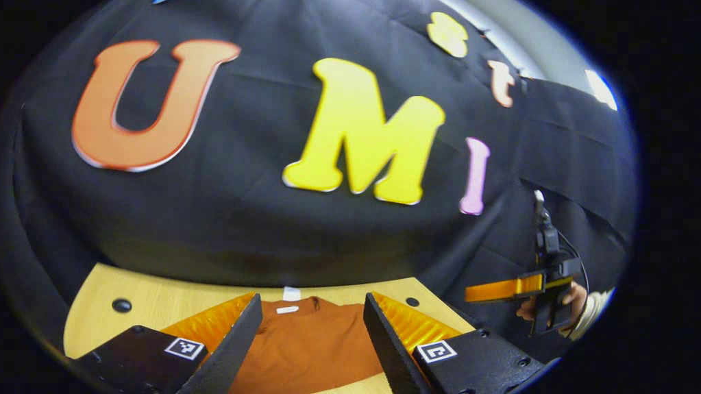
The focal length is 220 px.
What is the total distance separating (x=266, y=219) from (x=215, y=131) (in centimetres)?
21.3

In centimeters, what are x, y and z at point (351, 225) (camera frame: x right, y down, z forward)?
(0.2, 7.5, 50.2)

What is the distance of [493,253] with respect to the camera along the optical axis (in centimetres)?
77.4

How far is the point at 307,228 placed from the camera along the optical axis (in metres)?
0.45

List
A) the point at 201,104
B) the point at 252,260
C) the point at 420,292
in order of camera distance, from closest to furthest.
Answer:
the point at 201,104, the point at 252,260, the point at 420,292

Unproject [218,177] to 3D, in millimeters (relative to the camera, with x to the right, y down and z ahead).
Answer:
(-231, -41, 335)

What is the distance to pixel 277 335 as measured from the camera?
1.011 ft

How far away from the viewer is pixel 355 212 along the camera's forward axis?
19.36 inches

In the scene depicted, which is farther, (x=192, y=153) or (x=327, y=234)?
(x=327, y=234)

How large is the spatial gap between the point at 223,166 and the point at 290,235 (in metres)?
0.21

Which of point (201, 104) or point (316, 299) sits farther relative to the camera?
point (316, 299)

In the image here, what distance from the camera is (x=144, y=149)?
0.24 meters

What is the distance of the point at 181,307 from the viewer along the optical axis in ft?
0.90

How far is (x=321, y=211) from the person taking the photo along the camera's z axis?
0.45 meters

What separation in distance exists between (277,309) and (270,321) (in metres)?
0.04

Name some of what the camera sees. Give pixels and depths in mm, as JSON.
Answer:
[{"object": "rust-orange garment", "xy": [304, 349], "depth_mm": 292}, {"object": "black cloth wall", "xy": [266, 216], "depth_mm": 402}, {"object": "light wooden table", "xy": [157, 301], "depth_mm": 252}]

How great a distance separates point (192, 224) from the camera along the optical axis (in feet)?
1.07

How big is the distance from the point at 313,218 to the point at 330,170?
11.9 cm
